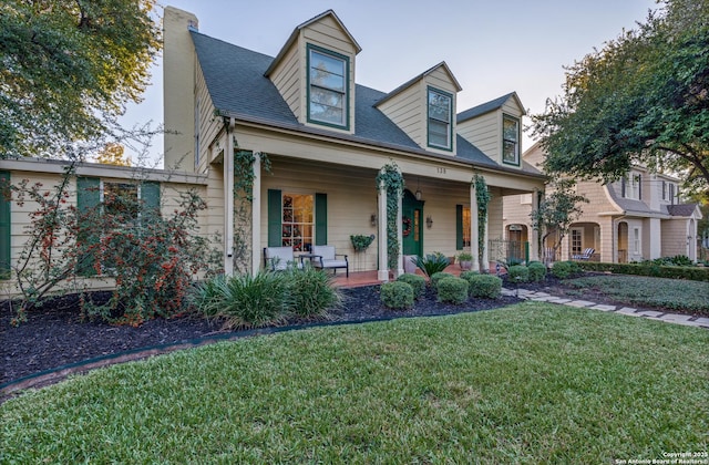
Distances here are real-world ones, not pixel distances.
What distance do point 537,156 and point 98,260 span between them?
18509 mm

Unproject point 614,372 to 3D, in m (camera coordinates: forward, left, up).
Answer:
(2.50, -2.13, -1.15)

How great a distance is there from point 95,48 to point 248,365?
10.6 meters

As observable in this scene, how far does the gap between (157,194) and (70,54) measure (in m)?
3.68

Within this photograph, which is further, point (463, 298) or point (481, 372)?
point (463, 298)

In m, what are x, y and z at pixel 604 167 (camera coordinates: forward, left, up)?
(8.44, -6.90, 1.79)

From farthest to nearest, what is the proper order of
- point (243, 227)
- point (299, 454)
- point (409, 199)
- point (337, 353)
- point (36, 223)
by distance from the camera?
point (409, 199), point (243, 227), point (36, 223), point (337, 353), point (299, 454)

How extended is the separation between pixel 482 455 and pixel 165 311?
4.13 meters

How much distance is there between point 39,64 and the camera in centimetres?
604

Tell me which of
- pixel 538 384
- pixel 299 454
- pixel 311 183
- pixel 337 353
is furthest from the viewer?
pixel 311 183

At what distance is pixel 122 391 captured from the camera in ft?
7.17

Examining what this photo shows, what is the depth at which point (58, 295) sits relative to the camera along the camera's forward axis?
4.50 meters

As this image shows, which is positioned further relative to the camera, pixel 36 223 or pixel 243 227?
pixel 243 227

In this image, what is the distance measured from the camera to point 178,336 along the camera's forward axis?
3541 millimetres

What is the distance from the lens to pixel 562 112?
9805 mm

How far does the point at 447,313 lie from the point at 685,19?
8162mm

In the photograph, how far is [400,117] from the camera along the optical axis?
29.4 ft

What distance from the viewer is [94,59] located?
8.01 m

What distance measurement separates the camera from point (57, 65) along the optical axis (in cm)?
611

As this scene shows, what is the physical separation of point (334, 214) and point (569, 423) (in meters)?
6.82

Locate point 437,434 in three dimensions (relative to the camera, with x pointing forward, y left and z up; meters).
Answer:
(1.72, -0.46, -1.14)

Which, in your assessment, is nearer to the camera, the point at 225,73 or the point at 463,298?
the point at 463,298

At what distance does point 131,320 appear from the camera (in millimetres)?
3803
